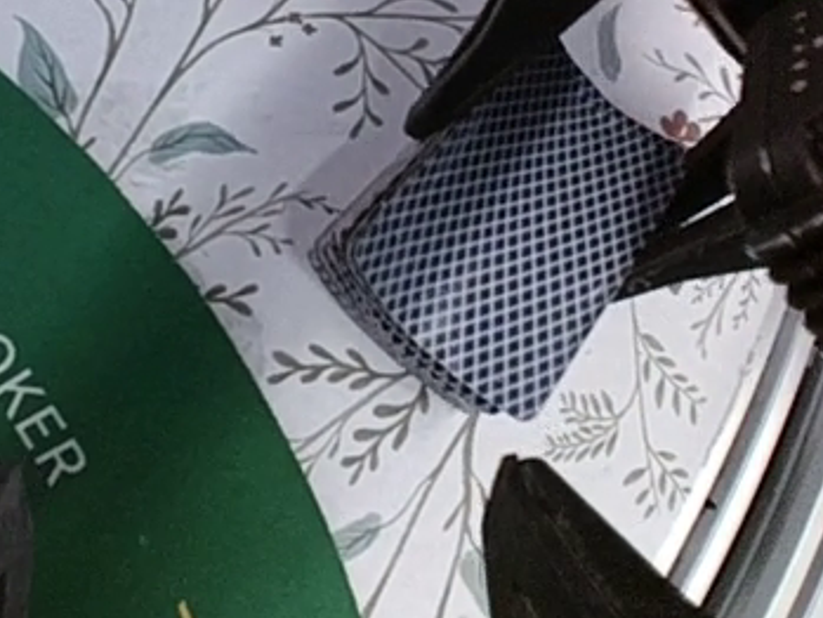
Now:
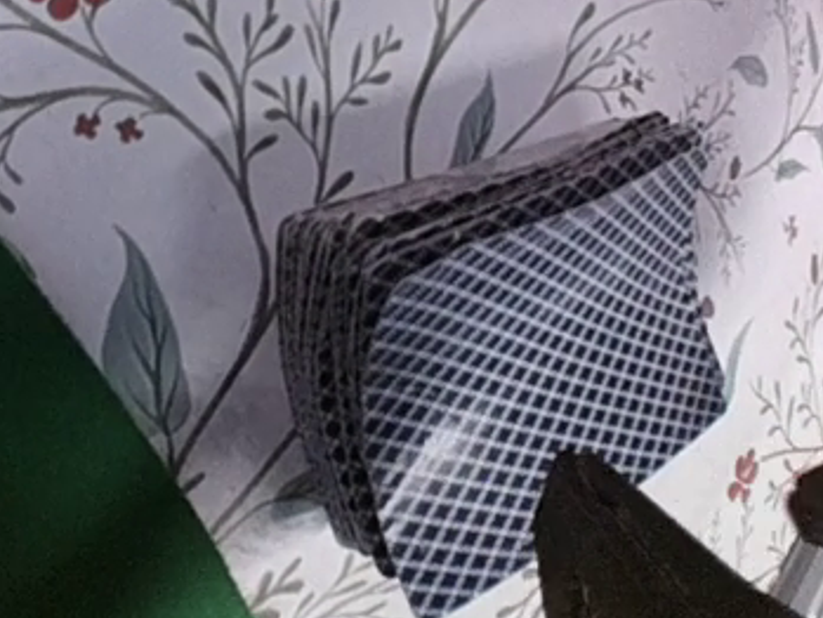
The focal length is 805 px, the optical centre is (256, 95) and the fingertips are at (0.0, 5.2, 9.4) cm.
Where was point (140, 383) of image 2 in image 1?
[43, 90]
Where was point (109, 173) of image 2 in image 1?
out of view
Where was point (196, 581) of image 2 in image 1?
[108, 207]
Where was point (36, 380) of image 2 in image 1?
out of view
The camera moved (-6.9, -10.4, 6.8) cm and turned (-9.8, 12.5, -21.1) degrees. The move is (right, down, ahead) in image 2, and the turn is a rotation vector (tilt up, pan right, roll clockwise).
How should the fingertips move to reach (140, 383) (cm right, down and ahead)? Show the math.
Match in image 1: (43, 90)
Lens distortion: small
With the camera's turn undone = (43, 90) rotated by (9.8, -12.5, 21.1) degrees = (-119, -174)
Shift in y = -174 - 383 = -557 px
Pixels from centre = -174 - 95 = -269 px
Depth = (focal length * move down - pixels from centre * move ahead) / shift = (805 * (-10.4) - (-269) * 6.8) / (-557) = (-8372 - (-1829.2)) / (-557) = -6542.8 / (-557) = 11.7 cm
Right of the camera: about -1.8 cm
Down from the camera: about 4.4 cm
Offset = (right, down, depth) - fingertips = (-1.8, 4.4, 11.7) - (0.0, 5.2, 9.4) = (-1.8, -0.8, 2.3) cm
Is that point where the fingertips would close? no
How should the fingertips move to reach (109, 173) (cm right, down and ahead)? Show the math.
Match in image 1: out of view, so can't triangulate
Depth: about 11.7 cm
Right of the camera = (x - centre x) * depth / focal length = (109 - 256) * 11.7 / 805 = -2.1 cm
Down from the camera = (y - centre y) * depth / focal length = (173 - 95) * 11.7 / 805 = 1.1 cm
Offset = (right, down, depth) - fingertips = (-2.1, 1.1, 11.7) - (0.0, 5.2, 9.4) = (-2.1, -4.1, 2.3) cm
Is that point where the fingertips would close? no
